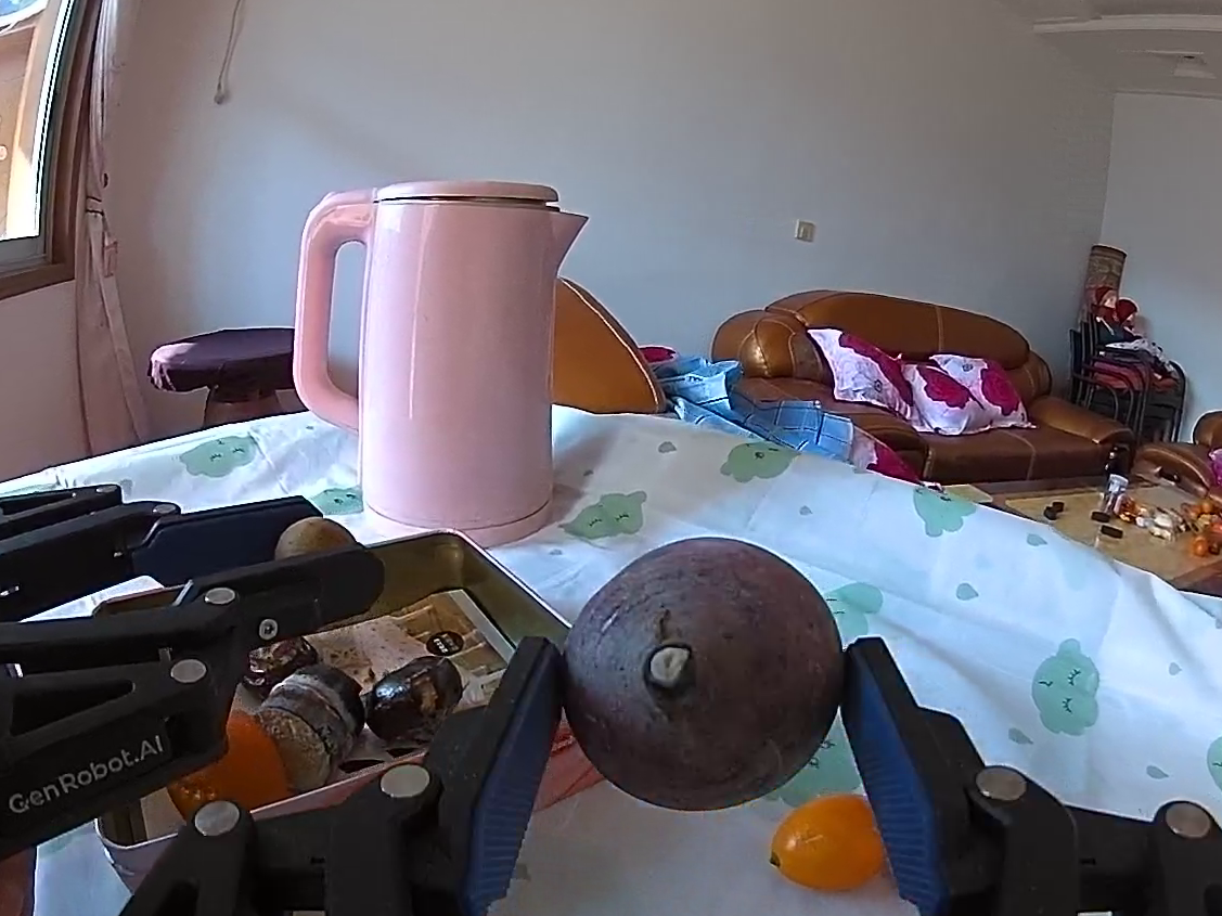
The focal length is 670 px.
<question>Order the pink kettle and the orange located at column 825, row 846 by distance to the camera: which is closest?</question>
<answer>the orange</answer>
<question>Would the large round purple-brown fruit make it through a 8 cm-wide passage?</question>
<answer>yes</answer>
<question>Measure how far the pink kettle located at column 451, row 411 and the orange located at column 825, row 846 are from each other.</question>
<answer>31.9 cm</answer>
